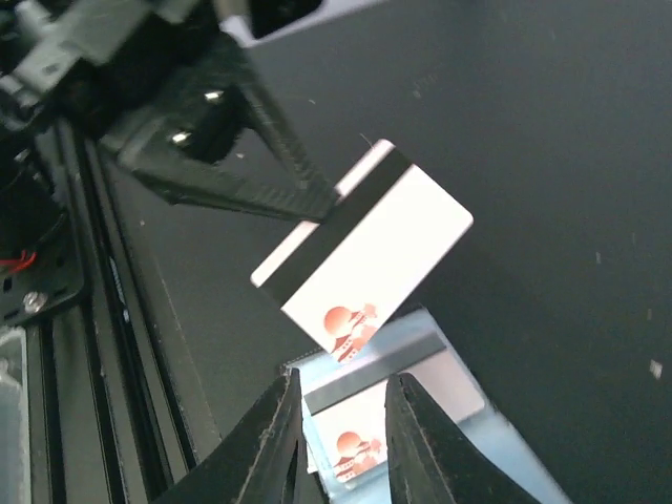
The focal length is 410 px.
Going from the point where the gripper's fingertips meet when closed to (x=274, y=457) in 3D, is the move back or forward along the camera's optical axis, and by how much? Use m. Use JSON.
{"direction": "back", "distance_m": 0.027}

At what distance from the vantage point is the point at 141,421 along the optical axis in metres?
0.244

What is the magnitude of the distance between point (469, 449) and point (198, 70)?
0.521ft

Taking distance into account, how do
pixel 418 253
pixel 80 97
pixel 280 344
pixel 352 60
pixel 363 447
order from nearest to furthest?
pixel 80 97 < pixel 418 253 < pixel 363 447 < pixel 280 344 < pixel 352 60

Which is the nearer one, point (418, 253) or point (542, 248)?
point (418, 253)

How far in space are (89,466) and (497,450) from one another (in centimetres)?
22.0

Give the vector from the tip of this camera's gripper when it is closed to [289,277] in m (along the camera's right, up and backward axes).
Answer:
(-0.020, 0.023, -0.076)

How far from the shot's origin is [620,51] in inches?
17.30

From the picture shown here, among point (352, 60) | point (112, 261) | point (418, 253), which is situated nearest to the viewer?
point (418, 253)

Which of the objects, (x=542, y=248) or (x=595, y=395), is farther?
(x=542, y=248)

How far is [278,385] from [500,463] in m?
0.159

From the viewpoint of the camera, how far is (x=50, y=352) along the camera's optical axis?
28.5 centimetres

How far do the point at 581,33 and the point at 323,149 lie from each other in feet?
1.155

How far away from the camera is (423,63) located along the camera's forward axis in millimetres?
485

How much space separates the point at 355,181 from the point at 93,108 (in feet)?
0.337

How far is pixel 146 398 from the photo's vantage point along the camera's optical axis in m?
0.255

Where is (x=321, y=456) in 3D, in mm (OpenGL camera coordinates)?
(-5, -103, -207)

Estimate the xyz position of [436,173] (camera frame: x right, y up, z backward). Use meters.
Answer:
(0.089, 0.068, -0.351)

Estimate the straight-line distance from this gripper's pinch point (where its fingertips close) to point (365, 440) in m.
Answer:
0.130

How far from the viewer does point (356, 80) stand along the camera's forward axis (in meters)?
0.481

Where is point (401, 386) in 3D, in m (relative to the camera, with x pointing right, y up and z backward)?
(0.015, -0.028, -0.086)

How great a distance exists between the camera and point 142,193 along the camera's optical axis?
1.299 ft

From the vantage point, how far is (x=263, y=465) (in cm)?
6.2

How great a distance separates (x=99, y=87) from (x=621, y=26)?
575mm

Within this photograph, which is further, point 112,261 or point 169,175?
point 112,261

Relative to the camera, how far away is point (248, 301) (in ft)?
0.955

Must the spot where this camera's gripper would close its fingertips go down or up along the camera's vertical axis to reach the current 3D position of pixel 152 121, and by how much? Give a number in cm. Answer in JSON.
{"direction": "up", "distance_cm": 8.4}
